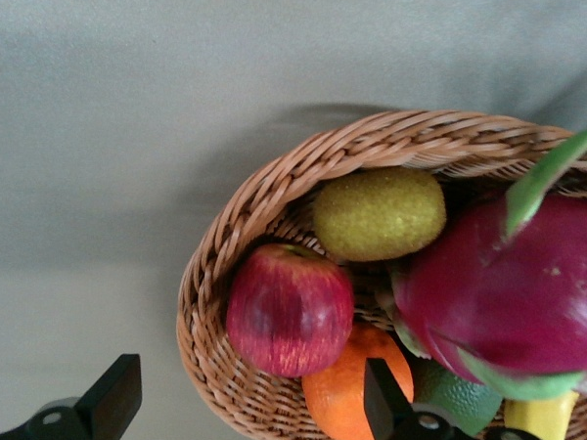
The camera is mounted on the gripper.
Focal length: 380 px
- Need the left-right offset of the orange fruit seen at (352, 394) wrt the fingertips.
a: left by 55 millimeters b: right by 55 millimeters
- b
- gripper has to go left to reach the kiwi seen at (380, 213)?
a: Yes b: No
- b
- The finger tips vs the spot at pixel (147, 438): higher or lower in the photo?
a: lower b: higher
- b
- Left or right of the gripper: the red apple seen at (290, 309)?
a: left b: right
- b
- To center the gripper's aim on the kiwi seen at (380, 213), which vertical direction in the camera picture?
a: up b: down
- a
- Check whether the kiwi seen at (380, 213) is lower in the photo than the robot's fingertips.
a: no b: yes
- a
